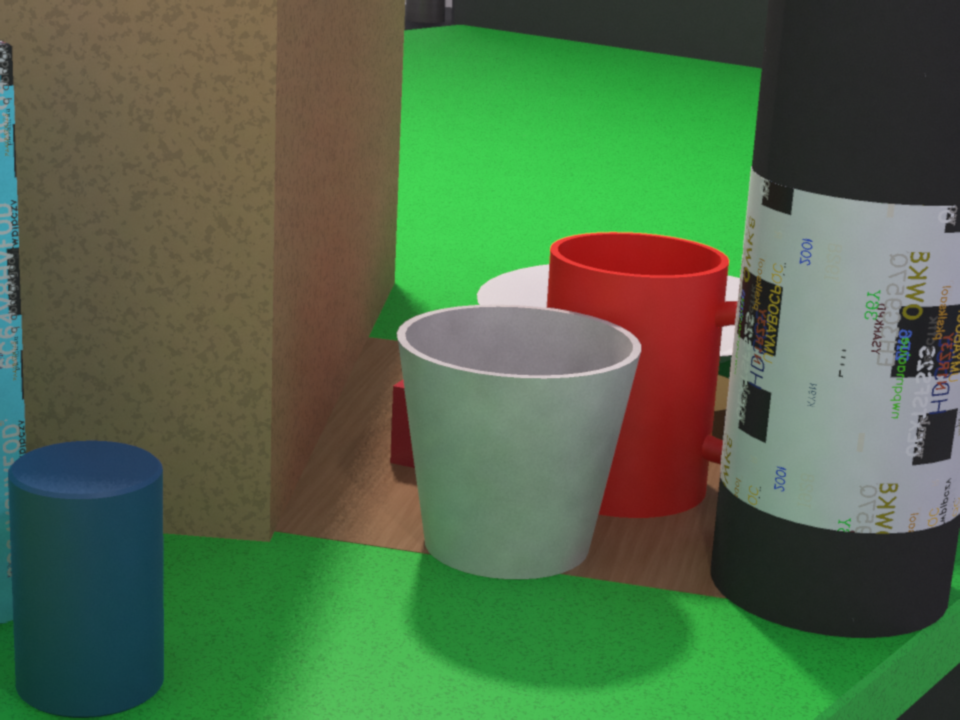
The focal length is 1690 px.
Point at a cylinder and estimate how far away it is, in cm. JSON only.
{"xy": [87, 577], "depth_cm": 50.1}
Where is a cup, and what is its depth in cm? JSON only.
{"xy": [513, 433], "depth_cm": 59.6}
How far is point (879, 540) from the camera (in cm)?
58.2
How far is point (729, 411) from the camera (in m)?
0.61
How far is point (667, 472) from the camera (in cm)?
68.2
